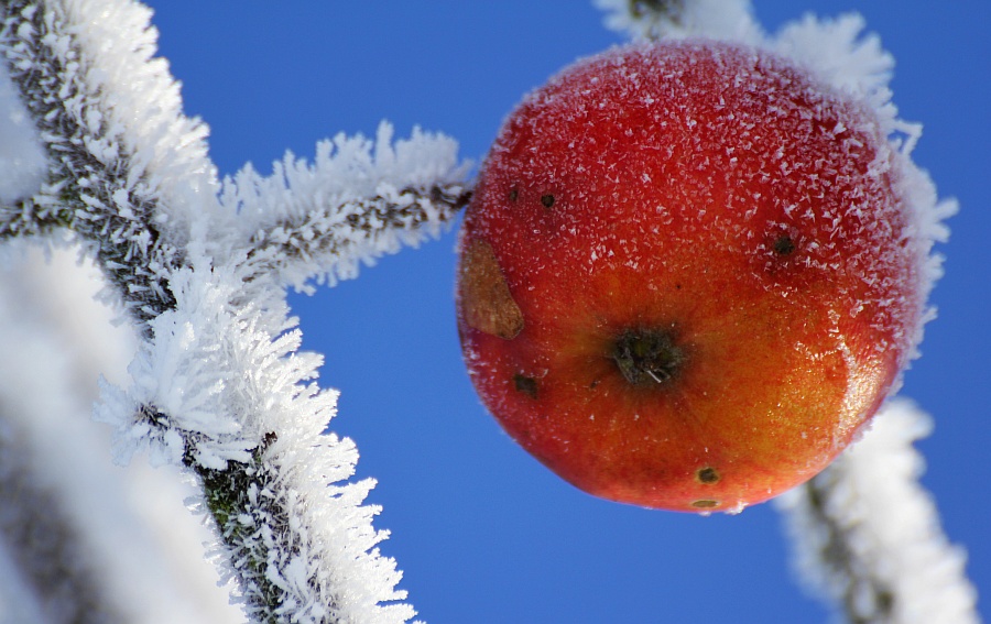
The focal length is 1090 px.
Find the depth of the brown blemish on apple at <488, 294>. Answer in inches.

5.9 inches.

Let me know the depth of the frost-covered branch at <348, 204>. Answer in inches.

5.3 inches.

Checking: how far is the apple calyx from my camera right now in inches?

5.6 inches.

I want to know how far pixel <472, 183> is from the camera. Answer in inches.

6.0 inches.

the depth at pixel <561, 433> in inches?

5.9 inches.

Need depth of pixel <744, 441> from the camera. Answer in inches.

5.6 inches.

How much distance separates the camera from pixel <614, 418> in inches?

5.8 inches.

